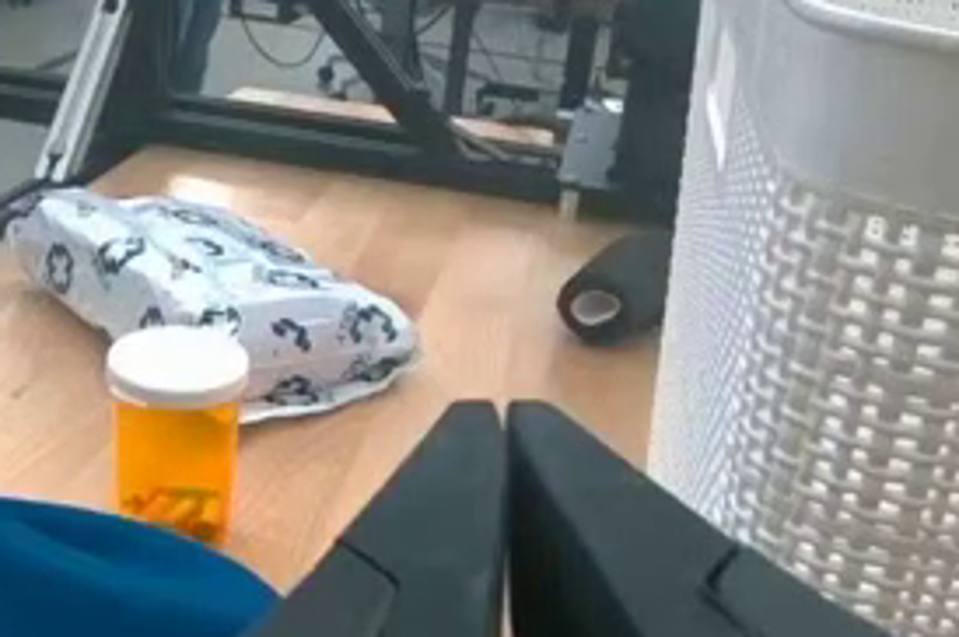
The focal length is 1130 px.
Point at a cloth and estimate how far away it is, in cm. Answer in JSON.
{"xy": [155, 260], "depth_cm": 46.8}
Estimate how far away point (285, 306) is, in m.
0.46
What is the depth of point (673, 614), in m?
0.07
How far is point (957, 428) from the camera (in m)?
0.16
